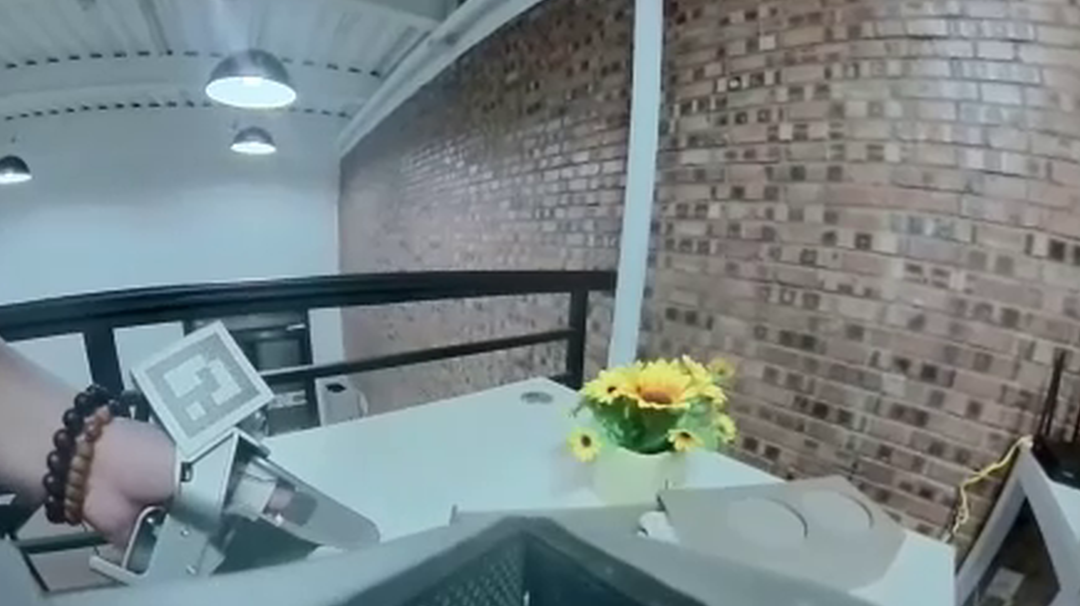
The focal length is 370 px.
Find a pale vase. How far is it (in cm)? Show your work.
Pixel: (621, 475)
Edges: (594, 475), (684, 475)
Size in pixels = 684 - 594 = 90 px
Real size ~ 10.7 cm
Depth = focal length * real size / size in pixels = 370 * 10.7 / 90 = 44.0 cm
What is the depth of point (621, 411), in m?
0.412
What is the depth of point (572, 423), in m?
0.638
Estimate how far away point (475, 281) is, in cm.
105.2
